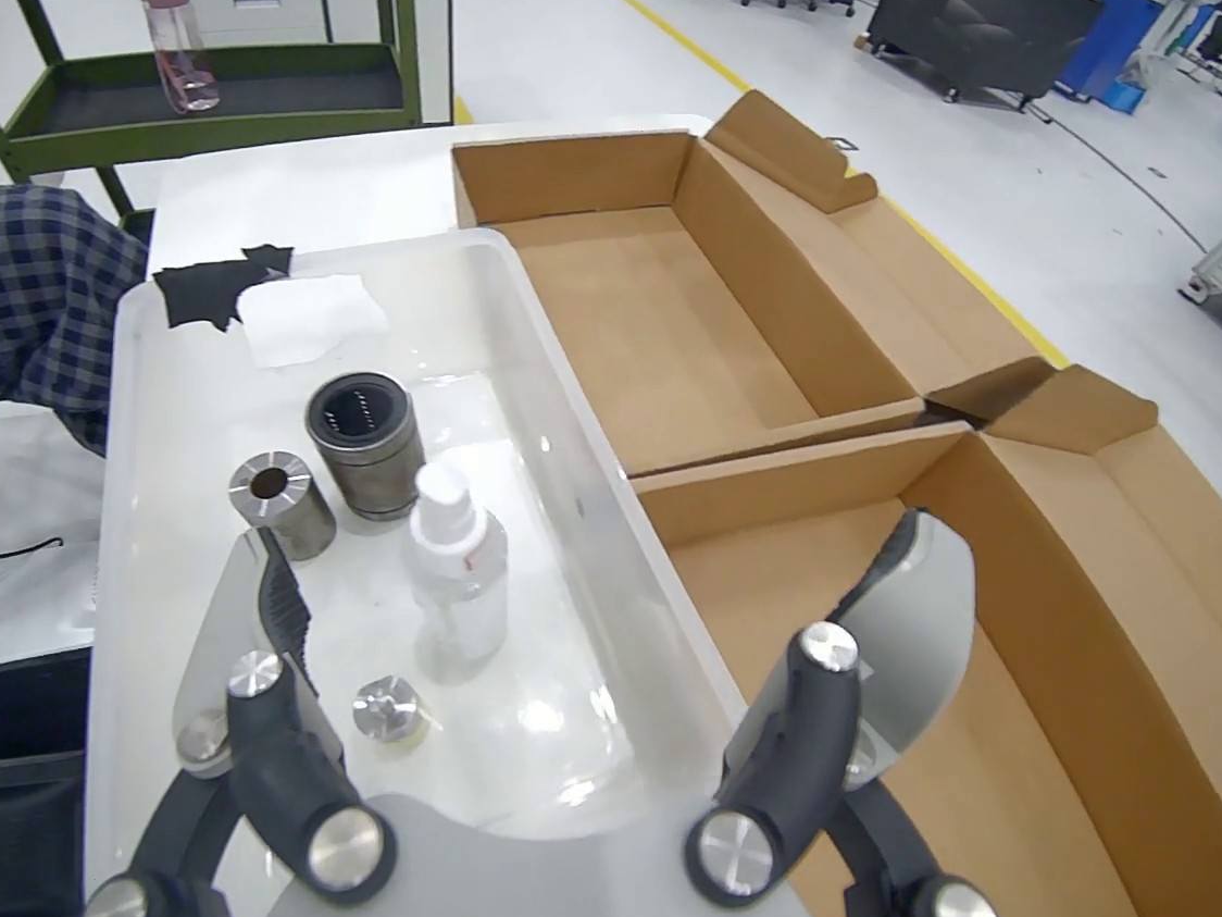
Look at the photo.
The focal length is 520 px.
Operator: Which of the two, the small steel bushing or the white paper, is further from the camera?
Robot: white paper
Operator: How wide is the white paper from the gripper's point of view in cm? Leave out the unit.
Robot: 4.6
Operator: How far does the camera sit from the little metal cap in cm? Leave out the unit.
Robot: 20.5
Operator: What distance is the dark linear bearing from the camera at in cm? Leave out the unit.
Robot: 24.3
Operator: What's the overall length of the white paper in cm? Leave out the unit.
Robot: 7.1
